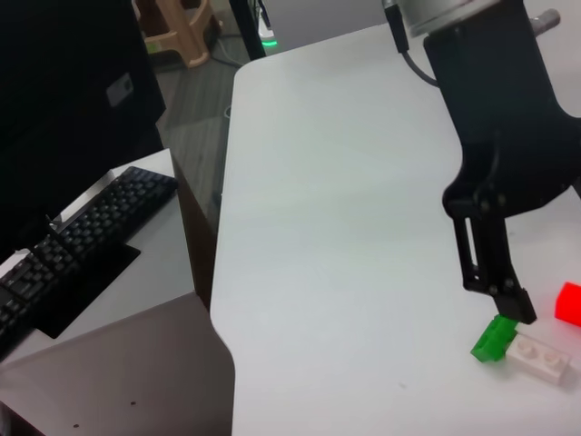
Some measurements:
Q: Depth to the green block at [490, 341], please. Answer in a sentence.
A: Along the camera's viewing axis, the green block at [490, 341] is 32.5 cm out.
